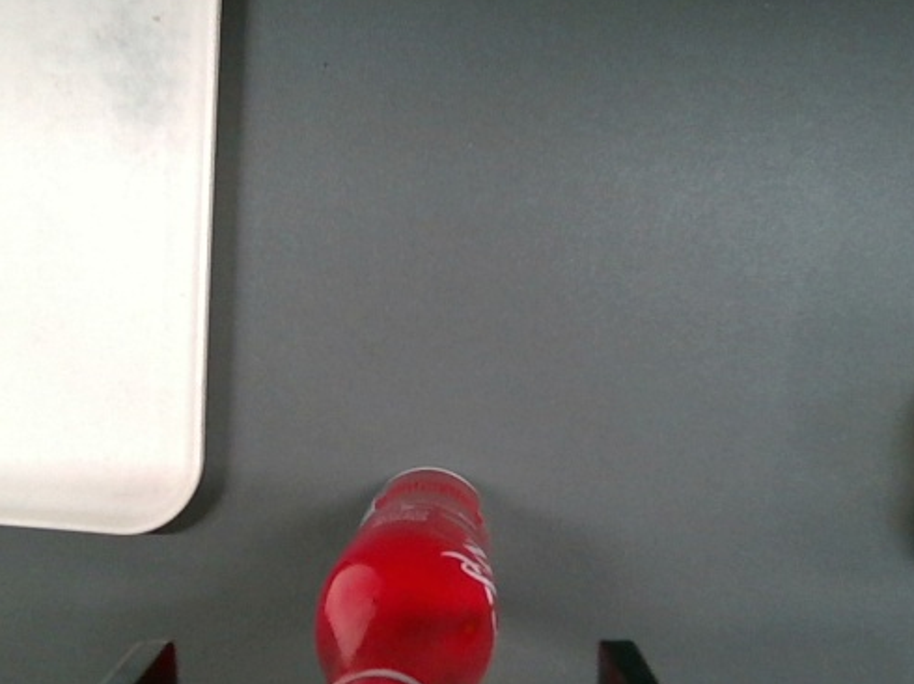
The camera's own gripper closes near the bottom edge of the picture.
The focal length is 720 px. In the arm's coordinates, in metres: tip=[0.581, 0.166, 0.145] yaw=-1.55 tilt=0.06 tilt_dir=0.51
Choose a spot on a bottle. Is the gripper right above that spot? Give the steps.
Bottle: pixel (405, 612)
Going straight down, the gripper lands at: (379, 655)
Gap right in the picture ≈ 0.004 m
Gap up in the picture ≈ 0.002 m
Picture right, in the arm's axes = (cos(yaw), sin(yaw)) = (cos(-1.55), sin(-1.55)) = (0.021, -1.000)
Picture up, in the arm's axes = (-sin(yaw), cos(yaw)) = (1.000, 0.021)
Move = gap right × picture right + gap up × picture up = 0.004 × (0.021, -1.000) + 0.002 × (1.000, 0.021) = (0.002, -0.004) m
New position = tip + move = (0.581, 0.166) + (0.002, -0.004) = (0.583, 0.162) m
Length of the move = √(0.002² + (-0.004)²) = 0.004 m
Lined up (within 0.02 m)? 0.004 < 0.02, so yes
